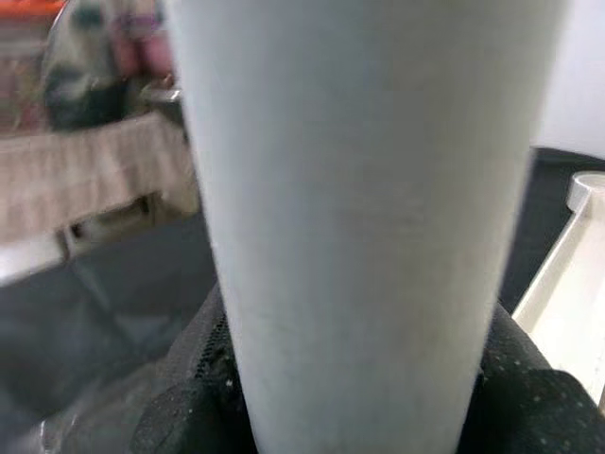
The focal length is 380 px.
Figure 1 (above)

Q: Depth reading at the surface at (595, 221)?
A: 39.2 centimetres
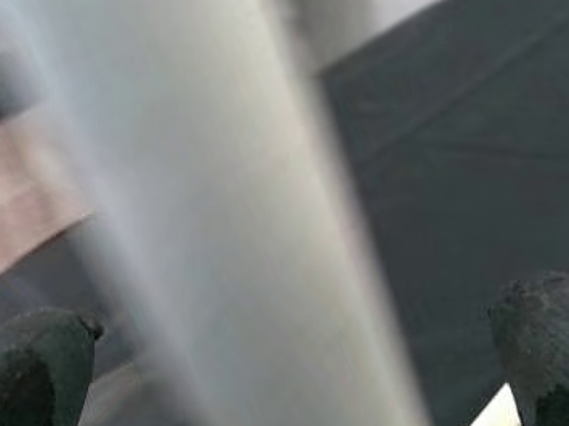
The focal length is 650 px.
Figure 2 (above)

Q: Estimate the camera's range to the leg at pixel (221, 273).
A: 10.4 centimetres
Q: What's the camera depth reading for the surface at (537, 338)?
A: 8.6 centimetres
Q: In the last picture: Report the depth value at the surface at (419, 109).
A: 55.7 centimetres
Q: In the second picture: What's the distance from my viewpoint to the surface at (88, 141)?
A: 9.8 centimetres
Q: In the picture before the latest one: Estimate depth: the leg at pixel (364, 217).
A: 4.6 centimetres
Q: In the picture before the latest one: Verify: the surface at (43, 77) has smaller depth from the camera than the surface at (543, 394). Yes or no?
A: no
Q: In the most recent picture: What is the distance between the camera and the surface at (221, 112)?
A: 9.9 centimetres
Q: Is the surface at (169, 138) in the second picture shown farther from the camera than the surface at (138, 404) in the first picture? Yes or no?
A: no
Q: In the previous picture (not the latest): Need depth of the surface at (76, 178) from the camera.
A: 91.5 centimetres
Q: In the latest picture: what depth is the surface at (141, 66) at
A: 9.3 centimetres
